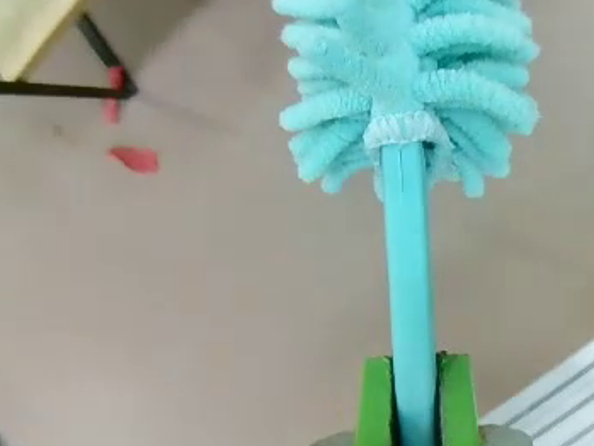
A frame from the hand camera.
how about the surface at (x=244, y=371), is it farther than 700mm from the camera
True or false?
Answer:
False
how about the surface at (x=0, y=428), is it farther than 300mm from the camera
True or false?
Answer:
True
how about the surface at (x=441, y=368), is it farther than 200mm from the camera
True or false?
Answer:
False
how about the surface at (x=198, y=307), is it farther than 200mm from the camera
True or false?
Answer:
True
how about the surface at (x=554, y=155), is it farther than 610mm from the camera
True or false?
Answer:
False
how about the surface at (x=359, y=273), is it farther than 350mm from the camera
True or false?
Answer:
True
